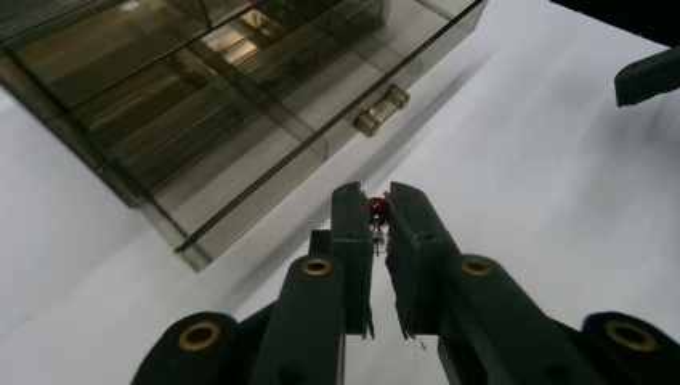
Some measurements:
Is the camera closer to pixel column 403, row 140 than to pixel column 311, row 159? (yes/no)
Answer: no
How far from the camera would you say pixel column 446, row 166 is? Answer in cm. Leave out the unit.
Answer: 21.8
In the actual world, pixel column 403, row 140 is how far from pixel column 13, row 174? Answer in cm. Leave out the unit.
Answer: 24.0
